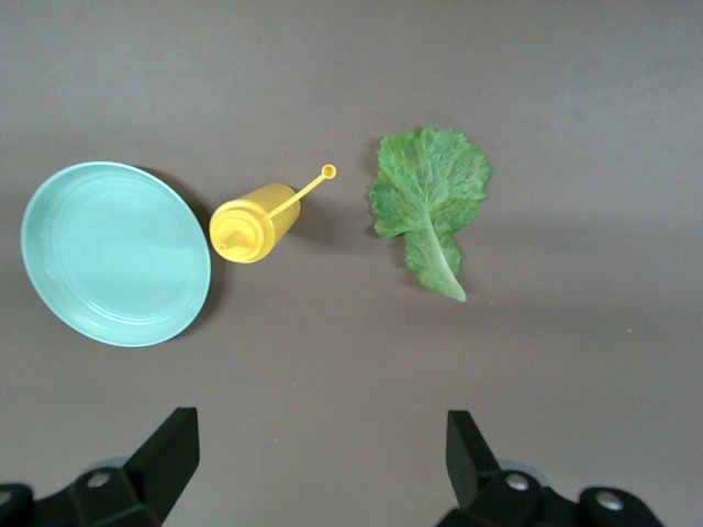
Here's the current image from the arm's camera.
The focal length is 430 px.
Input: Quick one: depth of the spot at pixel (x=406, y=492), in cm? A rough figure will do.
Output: roughly 53 cm
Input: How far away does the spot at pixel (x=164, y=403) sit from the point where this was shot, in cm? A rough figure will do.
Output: roughly 51 cm
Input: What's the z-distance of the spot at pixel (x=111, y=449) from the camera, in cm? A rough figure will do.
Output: roughly 53 cm
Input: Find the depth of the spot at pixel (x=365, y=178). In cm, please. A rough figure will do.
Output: roughly 43 cm
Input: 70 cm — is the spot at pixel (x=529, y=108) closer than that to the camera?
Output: yes
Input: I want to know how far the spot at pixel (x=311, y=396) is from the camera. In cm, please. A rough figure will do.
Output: roughly 50 cm
